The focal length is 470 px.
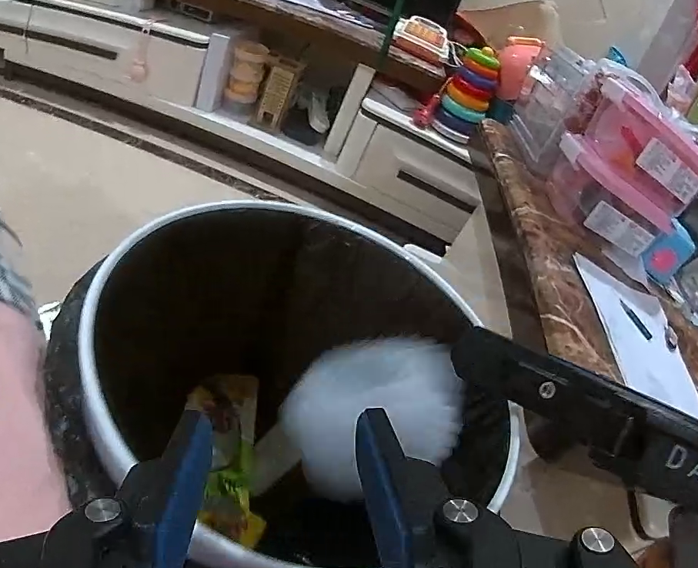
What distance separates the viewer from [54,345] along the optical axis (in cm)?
16.6

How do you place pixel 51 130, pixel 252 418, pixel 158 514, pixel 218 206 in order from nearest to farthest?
pixel 158 514 → pixel 218 206 → pixel 252 418 → pixel 51 130

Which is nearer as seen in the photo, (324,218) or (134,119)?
(324,218)

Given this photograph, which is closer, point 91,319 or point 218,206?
point 91,319

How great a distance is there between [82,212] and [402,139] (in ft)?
2.468

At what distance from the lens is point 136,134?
116.2 centimetres

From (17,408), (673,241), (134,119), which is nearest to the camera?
(17,408)

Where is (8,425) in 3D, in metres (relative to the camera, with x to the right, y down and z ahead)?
(-0.125, 0.053, 0.137)

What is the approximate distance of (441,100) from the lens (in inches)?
42.18

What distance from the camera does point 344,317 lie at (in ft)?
0.987

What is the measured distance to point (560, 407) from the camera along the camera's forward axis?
13.6 centimetres

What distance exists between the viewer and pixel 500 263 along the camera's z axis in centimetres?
57.3

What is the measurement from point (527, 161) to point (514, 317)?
35.2 centimetres

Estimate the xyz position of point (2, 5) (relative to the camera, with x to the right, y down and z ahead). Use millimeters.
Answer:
(-993, -869, 958)

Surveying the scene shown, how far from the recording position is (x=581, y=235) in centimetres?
59.7

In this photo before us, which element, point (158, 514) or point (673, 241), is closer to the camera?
point (158, 514)

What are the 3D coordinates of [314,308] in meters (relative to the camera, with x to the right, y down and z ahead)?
(-0.022, 0.016, 0.304)

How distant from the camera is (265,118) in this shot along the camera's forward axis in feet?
3.930

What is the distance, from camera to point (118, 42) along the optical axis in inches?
40.52

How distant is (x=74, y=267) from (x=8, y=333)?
2.467 ft

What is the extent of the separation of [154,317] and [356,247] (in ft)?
0.399

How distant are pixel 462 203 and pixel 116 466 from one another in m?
1.118

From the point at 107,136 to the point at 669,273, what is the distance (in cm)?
131.0
